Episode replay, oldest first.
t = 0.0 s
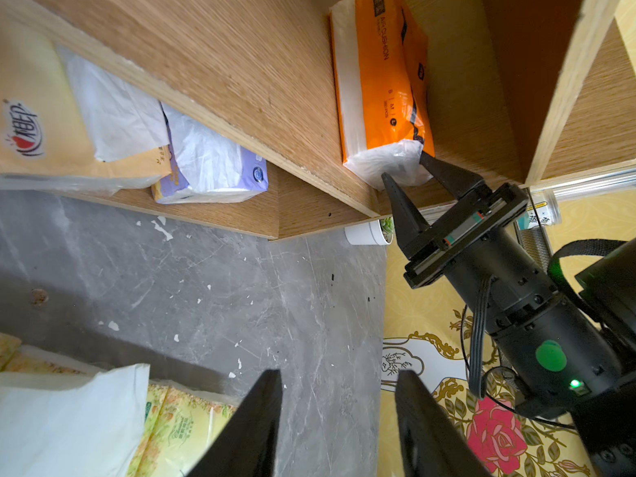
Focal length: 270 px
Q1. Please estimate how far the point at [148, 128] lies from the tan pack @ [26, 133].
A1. approximately 6.2 centimetres

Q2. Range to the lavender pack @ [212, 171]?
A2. approximately 22.1 centimetres

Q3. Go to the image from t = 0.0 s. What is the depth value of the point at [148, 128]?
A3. approximately 20.2 centimetres

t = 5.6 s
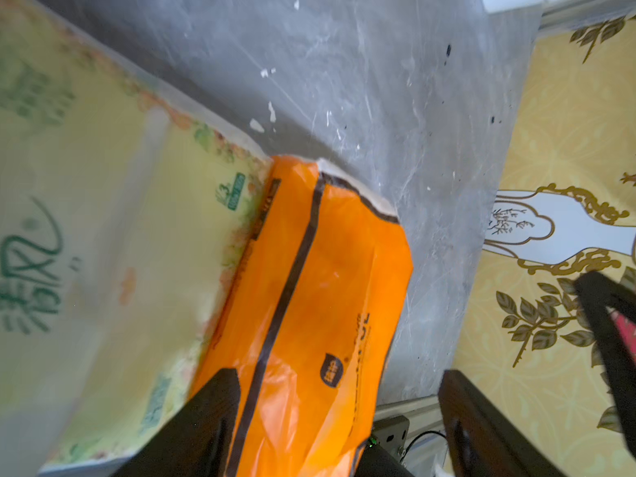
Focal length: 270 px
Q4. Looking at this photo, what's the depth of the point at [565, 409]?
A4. approximately 39.8 centimetres

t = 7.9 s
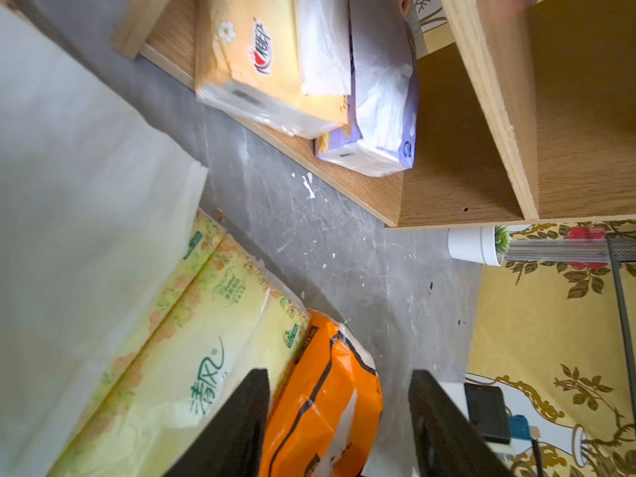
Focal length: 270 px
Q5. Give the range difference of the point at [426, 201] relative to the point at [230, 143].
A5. approximately 12.9 centimetres

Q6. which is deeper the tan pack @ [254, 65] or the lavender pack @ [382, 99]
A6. the lavender pack

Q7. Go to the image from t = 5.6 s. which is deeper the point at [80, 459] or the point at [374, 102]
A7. the point at [374, 102]

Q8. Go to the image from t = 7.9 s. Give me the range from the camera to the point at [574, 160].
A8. approximately 24.5 centimetres

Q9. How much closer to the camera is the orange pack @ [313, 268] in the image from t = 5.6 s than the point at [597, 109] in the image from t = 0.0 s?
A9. 9.3 centimetres

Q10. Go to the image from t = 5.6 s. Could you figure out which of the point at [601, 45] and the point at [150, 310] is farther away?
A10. the point at [601, 45]

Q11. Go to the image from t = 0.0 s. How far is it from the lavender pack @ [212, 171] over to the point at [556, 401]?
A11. approximately 28.3 centimetres

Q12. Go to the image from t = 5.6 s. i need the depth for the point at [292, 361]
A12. approximately 11.6 centimetres

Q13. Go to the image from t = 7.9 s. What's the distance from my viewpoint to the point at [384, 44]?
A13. approximately 19.9 centimetres

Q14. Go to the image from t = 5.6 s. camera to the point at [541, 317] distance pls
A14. approximately 44.5 centimetres

